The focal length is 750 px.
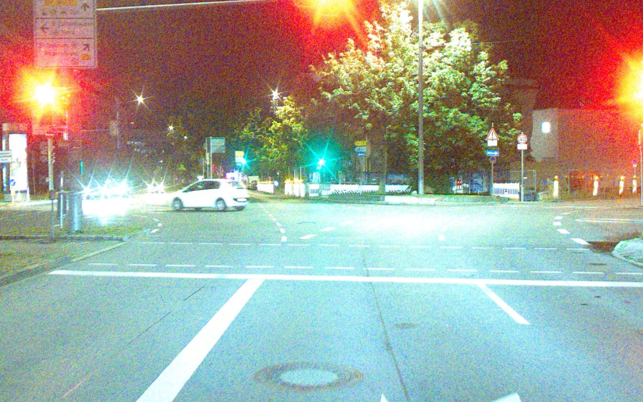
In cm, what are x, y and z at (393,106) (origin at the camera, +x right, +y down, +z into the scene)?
(440, -543, 4500)

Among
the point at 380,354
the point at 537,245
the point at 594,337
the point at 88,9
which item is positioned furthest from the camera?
the point at 88,9

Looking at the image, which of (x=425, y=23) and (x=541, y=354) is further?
(x=425, y=23)

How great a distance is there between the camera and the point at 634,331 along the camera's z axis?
753 cm

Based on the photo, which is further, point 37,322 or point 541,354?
point 37,322

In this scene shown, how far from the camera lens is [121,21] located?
1909 cm

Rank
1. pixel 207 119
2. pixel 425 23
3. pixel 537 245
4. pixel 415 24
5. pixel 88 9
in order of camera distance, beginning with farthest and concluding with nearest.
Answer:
pixel 207 119
pixel 415 24
pixel 425 23
pixel 88 9
pixel 537 245

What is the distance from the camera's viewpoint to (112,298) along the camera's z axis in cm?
967

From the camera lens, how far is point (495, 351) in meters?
6.73

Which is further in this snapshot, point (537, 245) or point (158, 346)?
point (537, 245)

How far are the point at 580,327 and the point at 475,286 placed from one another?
3075 mm

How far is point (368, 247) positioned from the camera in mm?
16808

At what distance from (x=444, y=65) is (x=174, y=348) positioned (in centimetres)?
4667

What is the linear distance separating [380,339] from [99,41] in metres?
14.0

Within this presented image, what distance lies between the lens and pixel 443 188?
173 feet

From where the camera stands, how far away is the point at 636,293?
10024 millimetres

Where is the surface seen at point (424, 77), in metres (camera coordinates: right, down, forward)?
(6.58, -7.56, 47.54)

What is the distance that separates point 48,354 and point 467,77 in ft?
151

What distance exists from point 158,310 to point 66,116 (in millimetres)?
10797

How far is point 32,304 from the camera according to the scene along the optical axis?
9.17 m

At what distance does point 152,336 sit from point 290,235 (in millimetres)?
13079

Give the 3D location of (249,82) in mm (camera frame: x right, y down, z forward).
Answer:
(-6359, -9916, 65887)

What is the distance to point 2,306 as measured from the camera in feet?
30.2
